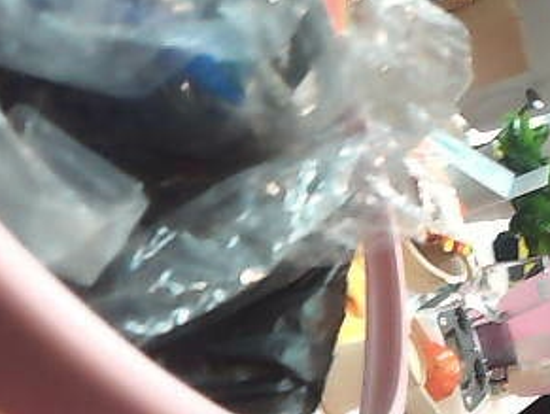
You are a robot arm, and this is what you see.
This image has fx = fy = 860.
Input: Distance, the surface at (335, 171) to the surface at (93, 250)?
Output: Approx. 60 mm.
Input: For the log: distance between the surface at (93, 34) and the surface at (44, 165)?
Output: Approx. 29 mm.
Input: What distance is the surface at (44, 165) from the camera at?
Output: Approx. 139 mm.
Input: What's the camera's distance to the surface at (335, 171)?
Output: Approx. 187 mm.
